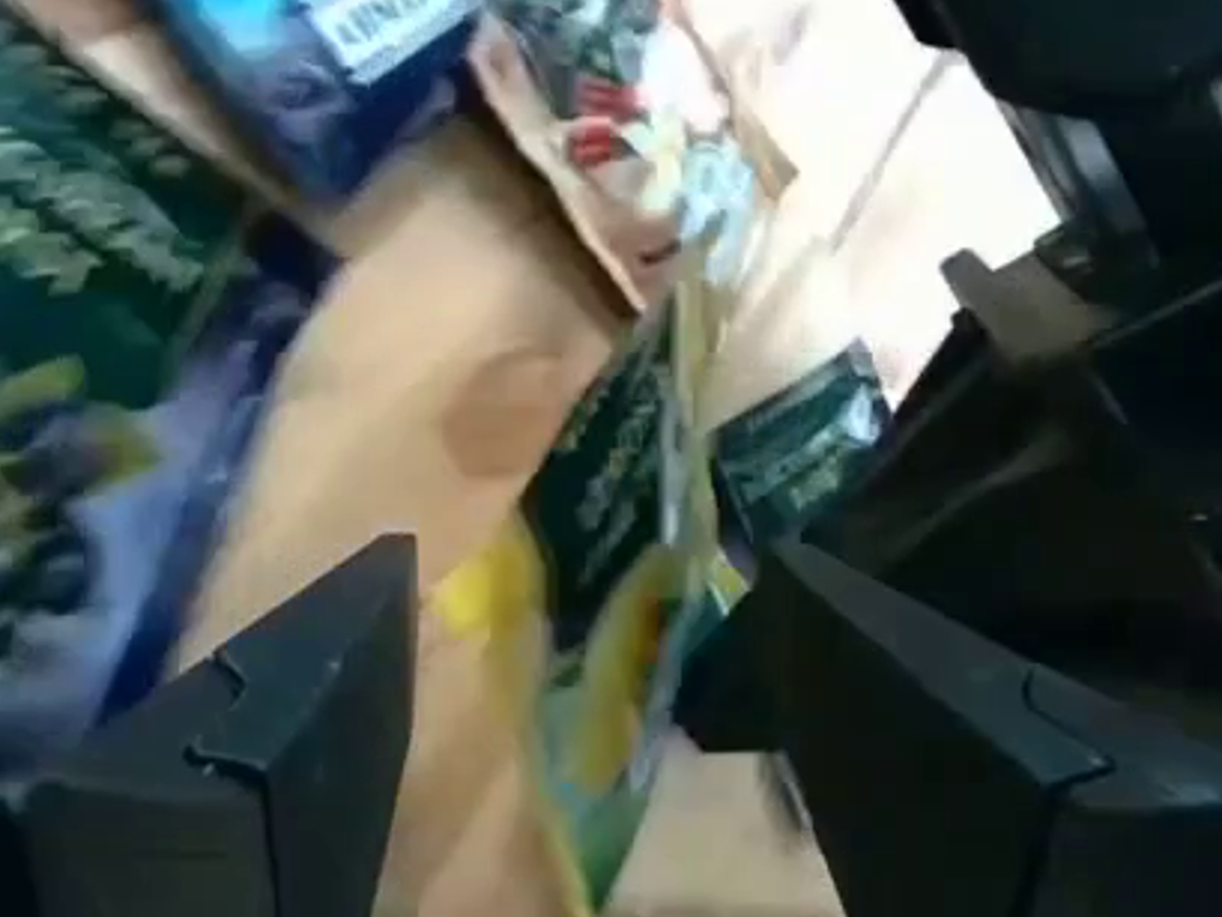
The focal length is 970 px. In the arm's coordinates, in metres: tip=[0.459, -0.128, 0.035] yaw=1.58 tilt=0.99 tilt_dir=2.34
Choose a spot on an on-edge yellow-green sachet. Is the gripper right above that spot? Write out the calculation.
On-edge yellow-green sachet: pixel (611, 577)
Going straight down, the gripper lands at: (473, 602)
Error right in the picture: about 0.018 m
Error up in the picture: about 0.004 m
Picture right, in the arm's axes = (cos(yaw), sin(yaw)) = (cos(1.58), sin(1.58)) = (-0.009, 1.000)
Picture up, in the arm's axes = (-sin(yaw), cos(yaw)) = (-1.000, -0.009)
Move = error right * picture right + error up * picture up = 0.018 * (-0.009, 1.000) + 0.004 * (-1.000, -0.009) = (-0.004, 0.018) m
New position = tip + move = (0.459, -0.128) + (-0.004, 0.018) = (0.455, -0.110) m
Distance to move = sqrt((-0.004)^2 + 0.018^2) = 0.018 m
Lined up (within 0.02 m)? 0.018 < 0.02, so yes
